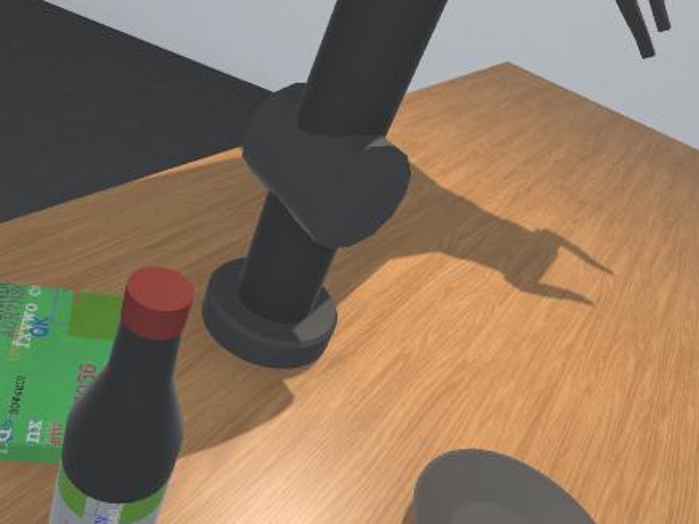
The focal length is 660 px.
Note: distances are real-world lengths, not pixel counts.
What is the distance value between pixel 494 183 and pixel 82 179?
1.75 meters

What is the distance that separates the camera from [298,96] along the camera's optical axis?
1.763 ft

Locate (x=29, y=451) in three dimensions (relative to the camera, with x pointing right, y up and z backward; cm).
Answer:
(-22.0, -13.0, -43.8)

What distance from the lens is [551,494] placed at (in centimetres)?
58.0

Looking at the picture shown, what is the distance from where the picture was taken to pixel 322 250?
56.7cm

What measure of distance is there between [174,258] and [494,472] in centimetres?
36.8

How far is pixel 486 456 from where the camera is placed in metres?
0.58

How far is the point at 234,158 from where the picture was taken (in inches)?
35.68

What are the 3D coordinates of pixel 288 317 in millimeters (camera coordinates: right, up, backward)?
(-57, -50, -603)

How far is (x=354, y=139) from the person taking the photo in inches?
19.65

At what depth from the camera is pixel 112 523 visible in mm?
332

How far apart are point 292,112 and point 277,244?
112mm

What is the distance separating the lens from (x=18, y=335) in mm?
503

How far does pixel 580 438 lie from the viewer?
2.245 feet

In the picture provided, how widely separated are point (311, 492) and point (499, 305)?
1.329 feet

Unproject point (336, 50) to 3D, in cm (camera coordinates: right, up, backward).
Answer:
(-1.0, 15.6, -47.8)
